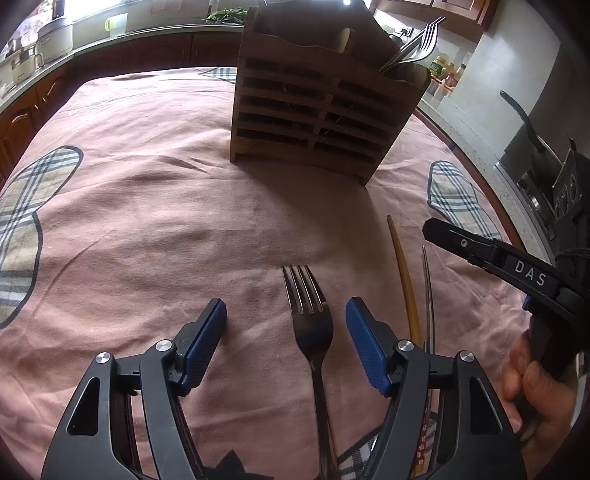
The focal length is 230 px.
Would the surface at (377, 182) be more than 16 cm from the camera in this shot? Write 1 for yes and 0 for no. 1
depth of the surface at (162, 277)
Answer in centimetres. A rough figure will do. 12 cm
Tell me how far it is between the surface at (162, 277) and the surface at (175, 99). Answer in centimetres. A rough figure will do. 26 cm
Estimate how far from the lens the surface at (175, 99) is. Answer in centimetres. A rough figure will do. 24 cm
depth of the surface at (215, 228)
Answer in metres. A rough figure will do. 0.15 m
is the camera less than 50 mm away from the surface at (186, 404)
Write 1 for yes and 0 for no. 0
